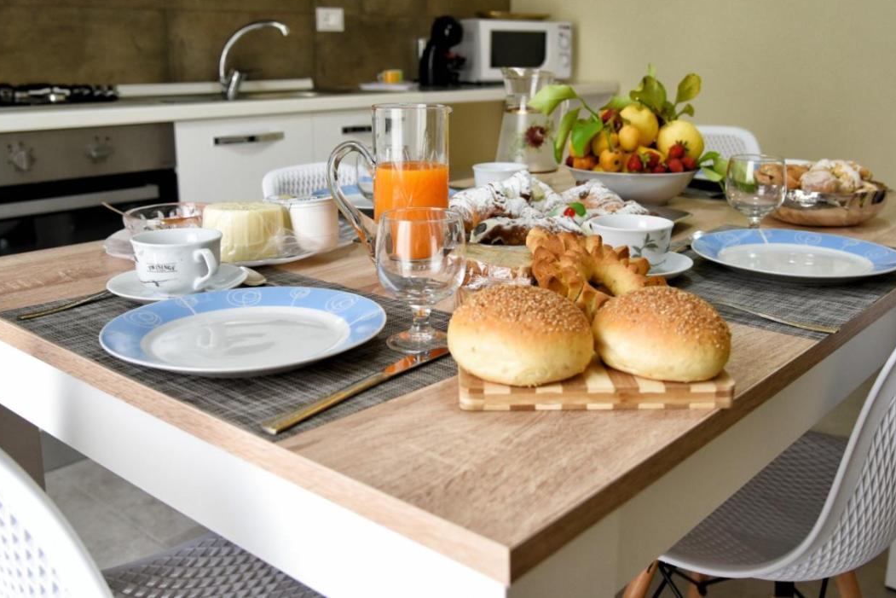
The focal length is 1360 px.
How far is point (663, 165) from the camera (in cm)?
198.5
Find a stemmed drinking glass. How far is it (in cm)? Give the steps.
Pixel: (419, 268)
Edge pixels: (417, 352), (422, 207)
Size in pixels = √((422 − 417)² + (352 − 207)²) = 145 px
Real size ≈ 13.0 cm
Depth = focal length × real size / size in pixels = 1360 × 13.0 / 145 = 121.9 cm
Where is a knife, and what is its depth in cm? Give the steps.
Pixel: (351, 391)
Edge pixels: (263, 431), (445, 348)
Size in pixels = √((445 − 263)² + (431 − 348)²) = 200 px
Real size ≈ 16.3 cm
Depth = focal length × real size / size in pixels = 1360 × 16.3 / 200 = 110.8 cm
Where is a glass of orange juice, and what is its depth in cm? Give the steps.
Pixel: (398, 163)
Edge pixels: (351, 223), (442, 105)
Size in pixels = √((442 − 351)² + (223 − 105)²) = 149 px
Real size ≈ 17.6 cm
Depth = focal length × real size / size in pixels = 1360 × 17.6 / 149 = 160.6 cm
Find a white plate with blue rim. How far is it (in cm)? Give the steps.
Pixel: (242, 331)
Edge pixels: (100, 342), (384, 320)
Size in pixels = √((384 − 100)² + (342 − 320)²) = 285 px
Real size ≈ 26.1 cm
Depth = focal length × real size / size in pixels = 1360 × 26.1 / 285 = 124.5 cm
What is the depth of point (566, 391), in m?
1.09
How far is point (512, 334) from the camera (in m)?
1.09
